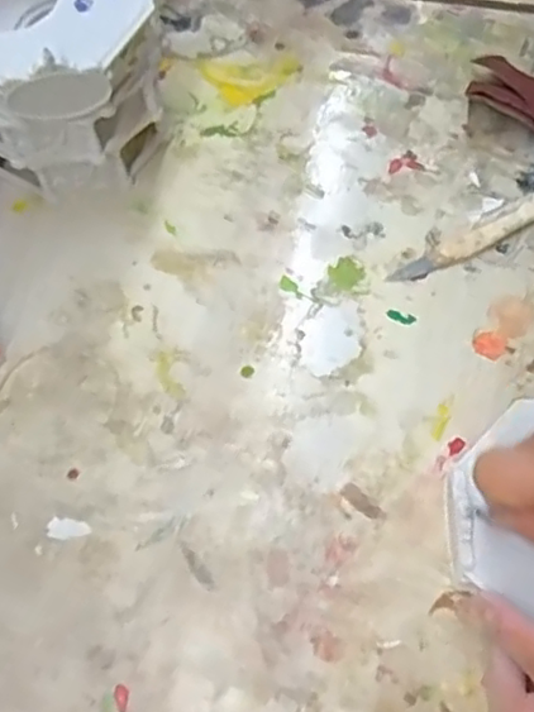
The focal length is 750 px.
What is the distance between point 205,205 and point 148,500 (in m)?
0.187

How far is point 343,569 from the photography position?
0.360 meters

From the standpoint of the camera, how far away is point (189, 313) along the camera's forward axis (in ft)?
1.426

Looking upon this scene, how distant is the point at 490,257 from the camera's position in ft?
1.436

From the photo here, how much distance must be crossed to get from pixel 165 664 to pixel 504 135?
0.374 metres

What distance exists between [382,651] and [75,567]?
5.99 inches

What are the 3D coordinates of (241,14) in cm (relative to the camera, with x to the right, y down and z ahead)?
(-1.8, -24.6, 54.4)

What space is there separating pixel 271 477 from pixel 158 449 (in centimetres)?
6.1

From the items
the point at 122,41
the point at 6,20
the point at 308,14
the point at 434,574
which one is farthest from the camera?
the point at 308,14

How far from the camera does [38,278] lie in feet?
1.471

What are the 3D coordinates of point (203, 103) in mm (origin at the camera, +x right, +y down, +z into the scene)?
(-42, -171, 511)

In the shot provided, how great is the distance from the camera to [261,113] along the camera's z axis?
50.1 cm

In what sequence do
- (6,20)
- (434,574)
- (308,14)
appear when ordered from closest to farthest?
(434,574)
(6,20)
(308,14)

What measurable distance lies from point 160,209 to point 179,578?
0.225 metres

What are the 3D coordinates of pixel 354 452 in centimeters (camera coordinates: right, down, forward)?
(4.6, 5.0, 38.8)

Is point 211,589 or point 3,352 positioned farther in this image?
point 3,352

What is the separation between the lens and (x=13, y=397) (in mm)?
416

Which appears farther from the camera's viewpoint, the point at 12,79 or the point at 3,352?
the point at 3,352

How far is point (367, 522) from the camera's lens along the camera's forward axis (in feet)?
1.211

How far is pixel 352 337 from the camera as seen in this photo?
42.0cm

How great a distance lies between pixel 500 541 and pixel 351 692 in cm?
9.6

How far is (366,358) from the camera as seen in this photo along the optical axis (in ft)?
1.356
